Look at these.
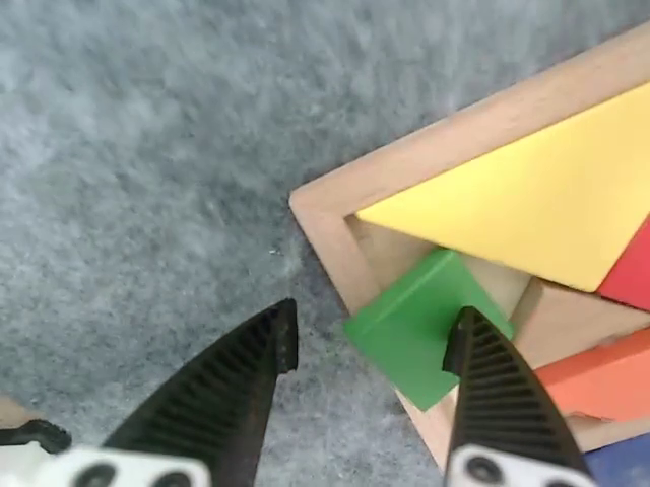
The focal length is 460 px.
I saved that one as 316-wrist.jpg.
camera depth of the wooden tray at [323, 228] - 12 cm
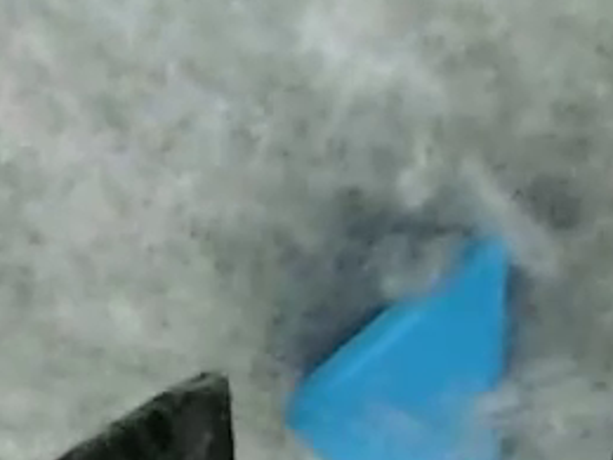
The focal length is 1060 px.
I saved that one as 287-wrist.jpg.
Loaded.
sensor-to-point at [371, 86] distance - 11 cm
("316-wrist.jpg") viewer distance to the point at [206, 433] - 8 cm
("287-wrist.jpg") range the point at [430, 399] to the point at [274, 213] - 3 cm
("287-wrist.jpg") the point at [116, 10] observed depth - 11 cm
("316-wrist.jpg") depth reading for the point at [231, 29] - 11 cm
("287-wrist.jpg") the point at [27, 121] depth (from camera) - 12 cm
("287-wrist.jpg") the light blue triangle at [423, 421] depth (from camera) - 12 cm
